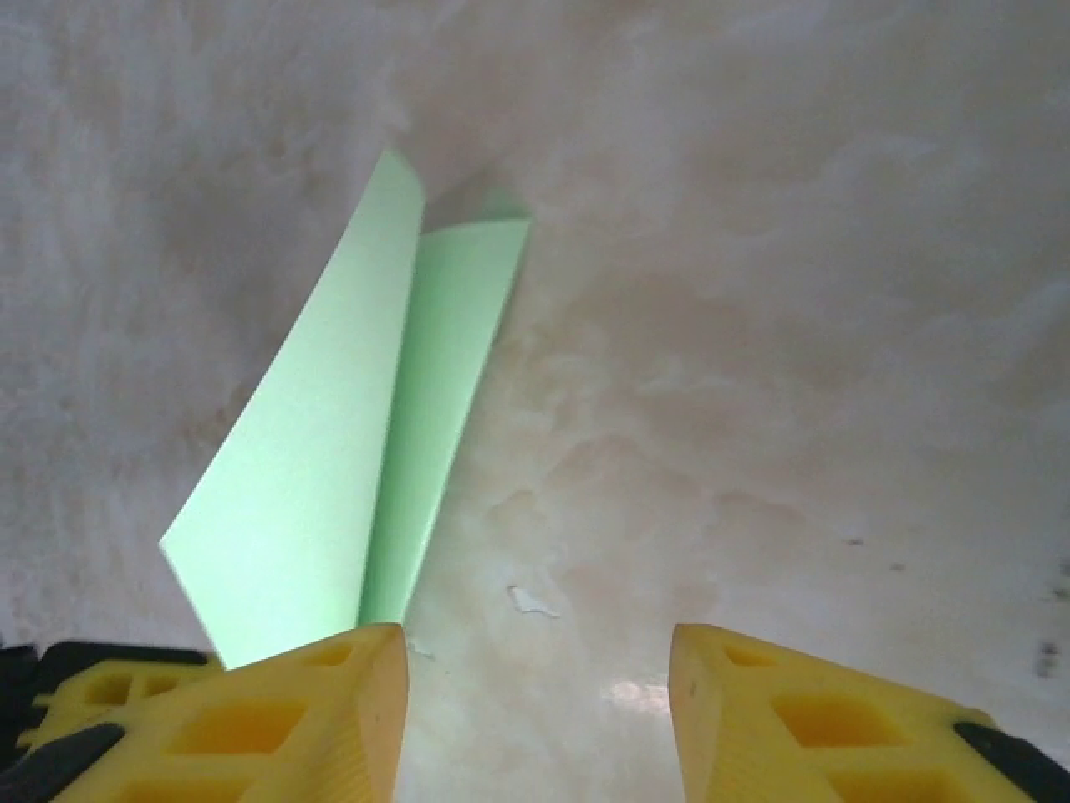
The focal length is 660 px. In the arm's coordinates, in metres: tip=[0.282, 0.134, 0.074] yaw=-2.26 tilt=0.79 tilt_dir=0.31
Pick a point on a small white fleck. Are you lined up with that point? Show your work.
Small white fleck: pixel (532, 599)
Where the gripper would land if it went straight down: (730, 557)
Offset right in the picture ~ -0.056 m
Offset up in the picture ~ -0.022 m
Picture right, in the arm's axes = (cos(yaw), sin(yaw)) = (cos(-2.26), sin(-2.26)) = (-0.636, -0.772)
Picture up, in the arm's axes = (-sin(yaw), cos(yaw)) = (0.772, -0.636)
Move = offset right * picture right + offset up * picture up = -0.056 * (-0.636, -0.772) + (-0.022) * (0.772, -0.636) = (0.019, 0.057) m
Goal = tip + move = (0.282, 0.134) + (0.019, 0.057) = (0.301, 0.191) m
Distance to move = sqrt(0.019**2 + 0.057**2) = 0.060 m
Lined up (within 0.02 m)? 0.060 >= 0.02, so no
